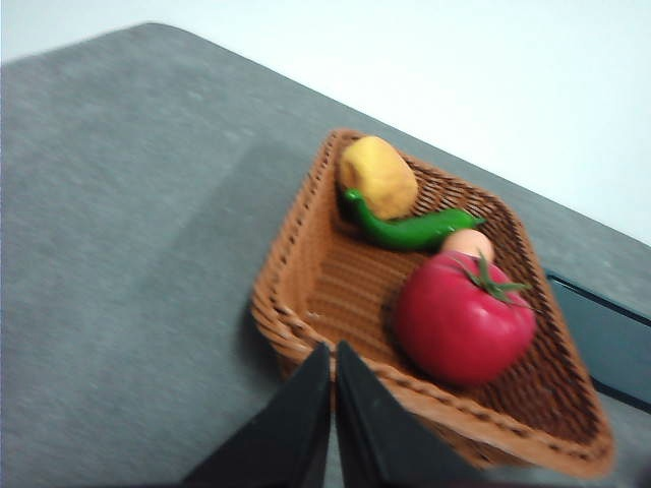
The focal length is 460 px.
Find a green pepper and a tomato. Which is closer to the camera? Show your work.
Green pepper: at (412, 228), depth ≈ 39.3 cm
Tomato: at (463, 317), depth ≈ 25.2 cm
Depths: 25.2 < 39.3
Answer: tomato
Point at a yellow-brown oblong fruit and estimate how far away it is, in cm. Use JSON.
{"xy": [378, 177], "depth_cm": 35.7}
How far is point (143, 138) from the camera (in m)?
0.397
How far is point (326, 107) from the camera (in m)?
0.674
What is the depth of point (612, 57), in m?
0.654
